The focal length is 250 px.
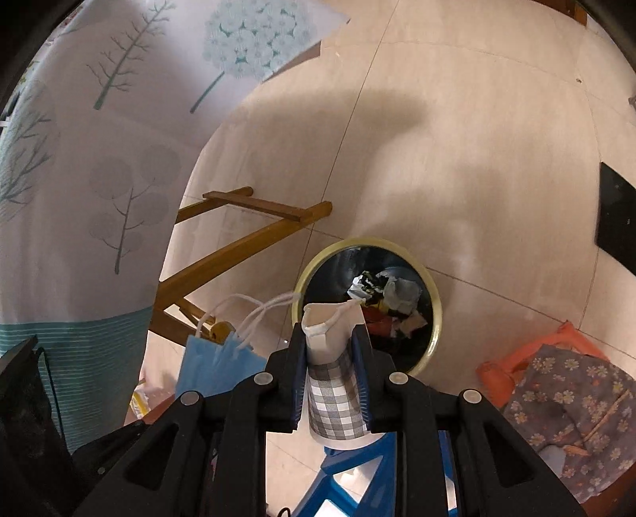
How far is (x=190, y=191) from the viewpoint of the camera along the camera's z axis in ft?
3.699

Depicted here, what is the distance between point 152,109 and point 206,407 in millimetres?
197

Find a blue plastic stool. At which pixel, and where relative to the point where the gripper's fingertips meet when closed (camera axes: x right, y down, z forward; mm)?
(349, 477), offset (81, 711, 516)

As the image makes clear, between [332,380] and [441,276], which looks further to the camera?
[441,276]

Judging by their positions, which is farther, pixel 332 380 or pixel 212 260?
pixel 212 260

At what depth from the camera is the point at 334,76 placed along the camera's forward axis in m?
0.745

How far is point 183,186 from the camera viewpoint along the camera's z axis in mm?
186

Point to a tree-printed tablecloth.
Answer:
[99, 159]

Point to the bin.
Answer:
[435,314]

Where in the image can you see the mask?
(218, 362)

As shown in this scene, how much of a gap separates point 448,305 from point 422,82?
28.44 inches

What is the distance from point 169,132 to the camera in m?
0.141

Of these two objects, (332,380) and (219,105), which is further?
(219,105)

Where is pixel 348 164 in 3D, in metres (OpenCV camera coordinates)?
(0.067, -0.331, 0.700)

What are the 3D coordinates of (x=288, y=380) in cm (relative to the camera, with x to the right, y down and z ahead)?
(-1.4, 3.9, 8.0)

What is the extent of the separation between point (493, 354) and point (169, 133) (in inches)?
28.89

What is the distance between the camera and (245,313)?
87.9 centimetres

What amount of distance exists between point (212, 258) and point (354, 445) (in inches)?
17.80

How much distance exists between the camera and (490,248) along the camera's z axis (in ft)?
1.678

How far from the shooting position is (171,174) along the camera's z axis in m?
0.168

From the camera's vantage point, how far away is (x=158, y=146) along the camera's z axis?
14.0 cm
